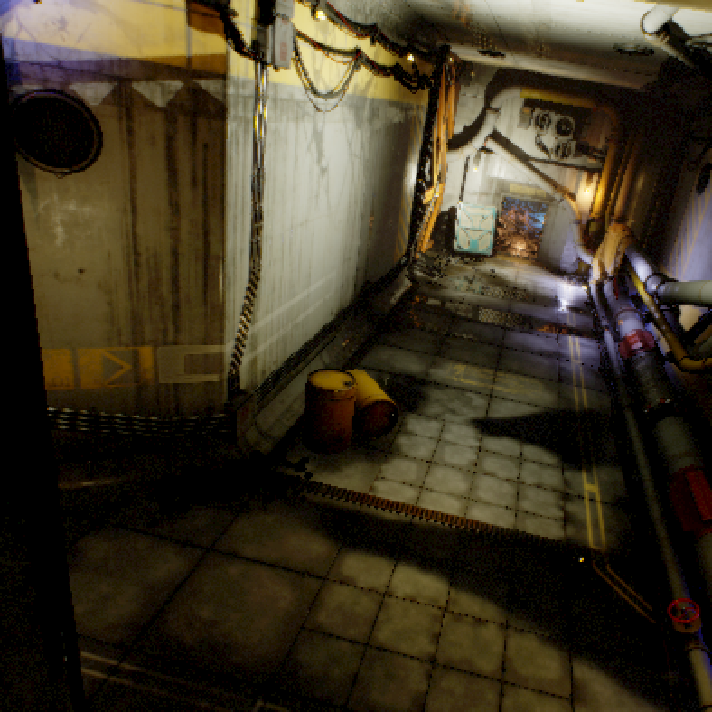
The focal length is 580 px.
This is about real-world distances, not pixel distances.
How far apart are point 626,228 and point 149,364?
18.2 meters

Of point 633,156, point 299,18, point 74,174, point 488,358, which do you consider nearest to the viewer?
point 74,174

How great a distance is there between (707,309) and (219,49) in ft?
36.7

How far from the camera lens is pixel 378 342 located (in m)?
14.2

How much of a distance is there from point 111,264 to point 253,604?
429 centimetres

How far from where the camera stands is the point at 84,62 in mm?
6452

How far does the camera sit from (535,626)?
261 inches

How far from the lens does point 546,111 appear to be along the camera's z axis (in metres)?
21.0

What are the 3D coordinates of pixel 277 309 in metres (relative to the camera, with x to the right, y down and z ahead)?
(-1.19, -0.74, 9.65)

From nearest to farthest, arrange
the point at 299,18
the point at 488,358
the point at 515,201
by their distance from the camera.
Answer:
the point at 299,18 → the point at 488,358 → the point at 515,201

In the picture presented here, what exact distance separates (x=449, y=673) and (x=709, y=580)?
3.61 m

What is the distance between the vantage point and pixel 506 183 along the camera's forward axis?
22.9 meters

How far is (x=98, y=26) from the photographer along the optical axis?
20.8ft

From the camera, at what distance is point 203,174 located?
23.6 ft

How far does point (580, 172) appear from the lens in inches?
850

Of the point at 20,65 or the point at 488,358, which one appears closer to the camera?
the point at 20,65

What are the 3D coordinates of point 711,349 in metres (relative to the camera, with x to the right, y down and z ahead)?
(6.61, -0.12, 9.88)

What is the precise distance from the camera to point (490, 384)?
12.6m

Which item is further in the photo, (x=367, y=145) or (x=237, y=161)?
(x=367, y=145)

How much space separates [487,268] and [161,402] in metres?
16.3

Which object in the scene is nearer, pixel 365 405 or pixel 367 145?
pixel 365 405

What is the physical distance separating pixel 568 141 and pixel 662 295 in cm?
1135

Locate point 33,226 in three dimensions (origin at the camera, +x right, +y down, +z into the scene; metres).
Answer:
(-3.46, -1.41, 6.98)
